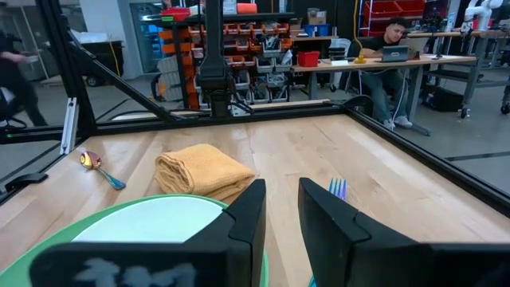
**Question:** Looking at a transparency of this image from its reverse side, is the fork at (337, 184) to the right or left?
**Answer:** Left.

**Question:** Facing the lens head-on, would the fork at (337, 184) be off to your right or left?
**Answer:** Left.

